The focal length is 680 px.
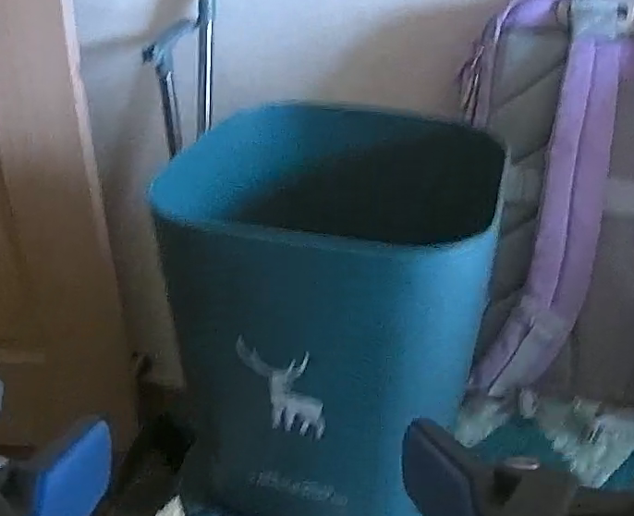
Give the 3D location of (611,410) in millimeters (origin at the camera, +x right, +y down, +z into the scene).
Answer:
(299, 151, 635)

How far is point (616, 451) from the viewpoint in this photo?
60.0 centimetres

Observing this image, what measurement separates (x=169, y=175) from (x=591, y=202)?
0.39 m

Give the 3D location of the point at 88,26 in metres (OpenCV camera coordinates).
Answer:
(-0.298, -0.308, 0.834)

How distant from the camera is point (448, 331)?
39.6cm

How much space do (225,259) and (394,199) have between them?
23.2 cm

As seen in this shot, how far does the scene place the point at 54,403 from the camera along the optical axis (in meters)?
1.04

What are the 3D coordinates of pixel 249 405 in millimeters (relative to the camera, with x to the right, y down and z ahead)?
(-45, 100, 455)

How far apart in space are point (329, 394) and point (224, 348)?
0.07 meters

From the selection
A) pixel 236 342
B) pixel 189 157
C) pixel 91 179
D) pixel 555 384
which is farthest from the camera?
pixel 91 179

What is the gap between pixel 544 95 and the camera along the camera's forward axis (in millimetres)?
639

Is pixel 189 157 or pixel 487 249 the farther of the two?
pixel 189 157

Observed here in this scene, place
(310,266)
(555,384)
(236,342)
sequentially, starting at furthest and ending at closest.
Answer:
(555,384), (236,342), (310,266)

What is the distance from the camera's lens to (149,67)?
84.9 cm

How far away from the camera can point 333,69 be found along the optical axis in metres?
0.80

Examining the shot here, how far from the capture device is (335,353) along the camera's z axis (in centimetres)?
40.3

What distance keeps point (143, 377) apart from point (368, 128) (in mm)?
743

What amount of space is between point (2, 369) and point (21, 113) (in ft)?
1.44

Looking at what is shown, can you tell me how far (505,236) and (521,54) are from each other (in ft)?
0.60

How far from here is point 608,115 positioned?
1.999 ft

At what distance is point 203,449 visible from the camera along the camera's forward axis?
0.53 meters

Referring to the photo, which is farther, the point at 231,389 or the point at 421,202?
the point at 421,202

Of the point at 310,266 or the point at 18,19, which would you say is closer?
the point at 310,266
